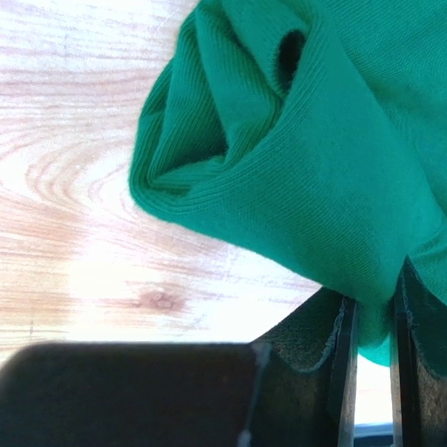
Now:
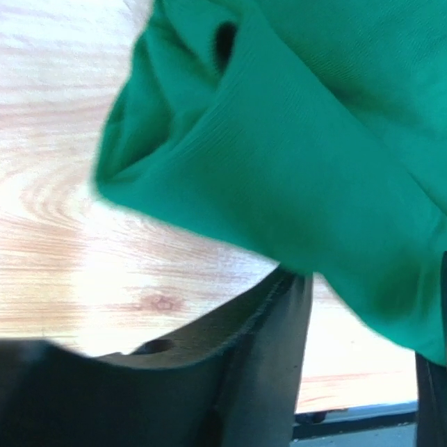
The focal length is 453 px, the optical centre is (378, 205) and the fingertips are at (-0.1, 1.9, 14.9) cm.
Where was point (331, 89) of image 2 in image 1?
[374, 88]
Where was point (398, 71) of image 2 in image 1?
out of view
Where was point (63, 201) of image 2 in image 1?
[71, 181]
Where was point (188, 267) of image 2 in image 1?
[194, 264]
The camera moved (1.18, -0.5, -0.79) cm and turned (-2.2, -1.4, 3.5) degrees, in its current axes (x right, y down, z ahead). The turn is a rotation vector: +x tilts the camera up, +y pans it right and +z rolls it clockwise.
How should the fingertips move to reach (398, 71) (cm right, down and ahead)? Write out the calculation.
Match in image 1: out of view, so can't triangulate
Estimated depth ≈ 13.6 cm
Right of the camera = (x - centre x) · depth / focal length = (398 - 378) · 13.6 / 453 = 0.6 cm
Down from the camera = (y - centre y) · depth / focal length = (71 - 205) · 13.6 / 453 = -4.0 cm
Offset = (right, down, depth) - fingertips = (0.6, -4.0, 13.6) - (-0.1, 1.9, 14.9) = (0.7, -5.9, -1.3) cm
Between the fingers? no
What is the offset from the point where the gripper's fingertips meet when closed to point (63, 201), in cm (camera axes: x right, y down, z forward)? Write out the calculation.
Match in image 1: (71, 181)
Lens distortion: small
Without the rotation = (71, 181) rotated by (2.2, 1.4, -3.5) degrees = (85, 182)
Parallax in x = 85 - 63 = 22 px
Pixels from centre = 85 - 378 = -293 px
Depth = (focal length · move right - pixels from centre · move ahead) / parallax = (453 · 1.18 - (-293) · (-0.79)) / 22 = (534.54 - 231.47) / 22 = 303.07 / 22 = 13.8 cm
Right of the camera = (x - centre x) · depth / focal length = (63 - 378) · 13.8 / 453 = -9.6 cm
Down from the camera = (y - centre y) · depth / focal length = (201 - 205) · 13.8 / 453 = -0.1 cm
Offset = (right, down, depth) - fingertips = (-9.6, -0.1, 13.8) - (-0.1, 1.9, 14.9) = (-9.5, -2.0, -1.1) cm
Between the fingers? no
